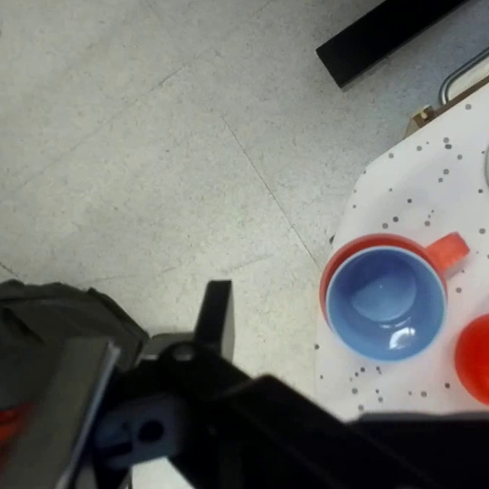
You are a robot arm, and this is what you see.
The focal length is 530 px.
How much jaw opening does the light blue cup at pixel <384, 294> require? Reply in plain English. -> The breadth of the light blue cup at pixel <384, 294> is about 2.2 in.
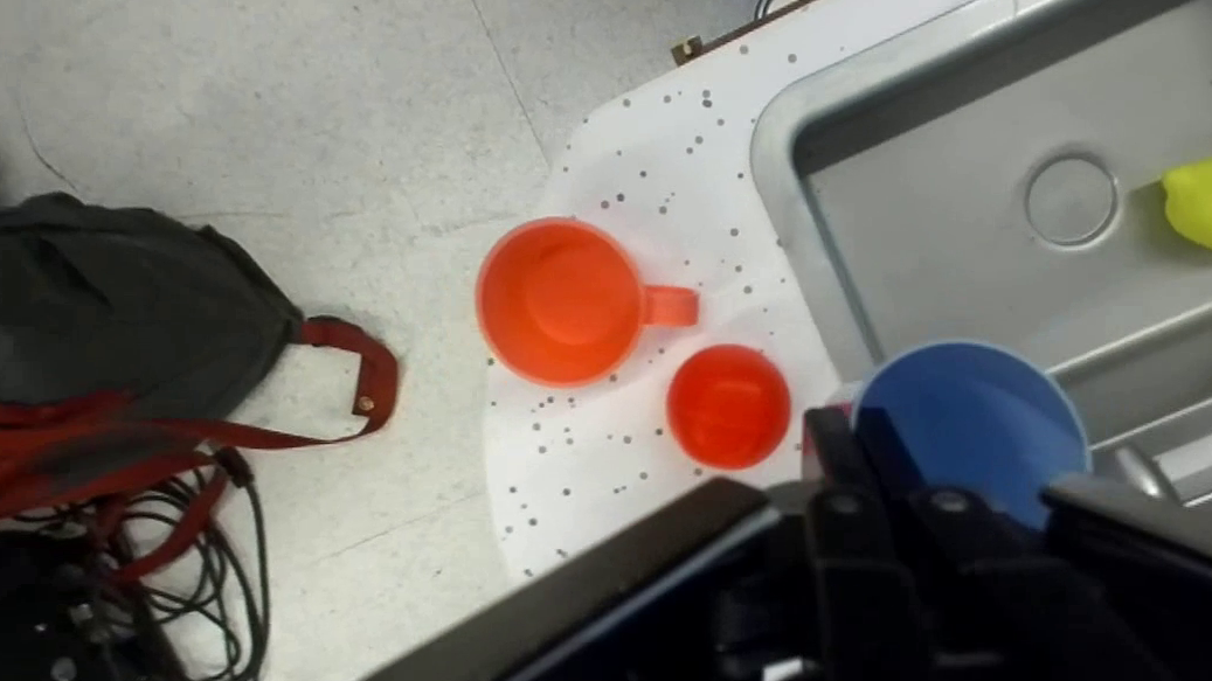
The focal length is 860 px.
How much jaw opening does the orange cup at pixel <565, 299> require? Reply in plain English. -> The breadth of the orange cup at pixel <565, 299> is about 2.3 in.
